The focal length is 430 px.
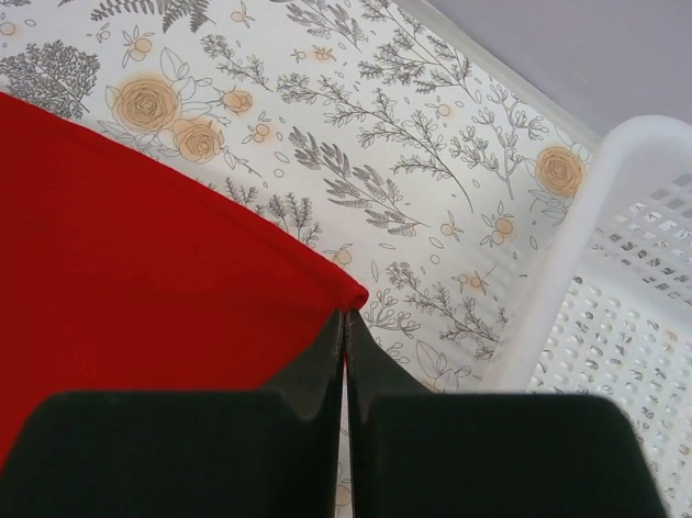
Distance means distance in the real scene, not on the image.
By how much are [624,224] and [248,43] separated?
0.272m

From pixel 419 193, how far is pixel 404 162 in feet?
0.078

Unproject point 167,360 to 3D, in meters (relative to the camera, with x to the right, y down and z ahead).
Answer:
(-0.098, 0.056, 0.236)

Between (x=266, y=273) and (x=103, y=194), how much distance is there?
0.108 meters

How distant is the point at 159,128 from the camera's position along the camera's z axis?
10.87 inches

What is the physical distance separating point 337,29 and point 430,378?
0.252m

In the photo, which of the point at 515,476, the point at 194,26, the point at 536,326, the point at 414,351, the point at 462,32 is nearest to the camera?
the point at 515,476

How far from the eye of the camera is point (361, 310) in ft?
0.888

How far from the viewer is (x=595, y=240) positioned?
0.923 ft

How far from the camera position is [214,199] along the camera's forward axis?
254mm

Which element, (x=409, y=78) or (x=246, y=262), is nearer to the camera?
(x=246, y=262)

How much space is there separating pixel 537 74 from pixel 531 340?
0.248 m

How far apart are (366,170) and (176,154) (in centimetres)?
12.3

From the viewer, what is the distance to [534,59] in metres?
0.327

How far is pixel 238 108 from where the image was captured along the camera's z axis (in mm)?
287

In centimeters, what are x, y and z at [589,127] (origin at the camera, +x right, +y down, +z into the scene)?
(18.7, -10.1, 32.8)

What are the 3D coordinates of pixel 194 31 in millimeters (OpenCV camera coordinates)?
(-103, -156, 294)

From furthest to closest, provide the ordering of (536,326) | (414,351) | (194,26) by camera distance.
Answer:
(194,26)
(414,351)
(536,326)

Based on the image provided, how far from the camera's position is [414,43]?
319 millimetres

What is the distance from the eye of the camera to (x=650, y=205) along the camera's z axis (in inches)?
9.38

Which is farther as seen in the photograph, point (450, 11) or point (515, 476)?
point (450, 11)

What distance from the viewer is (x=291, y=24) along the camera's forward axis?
307 mm
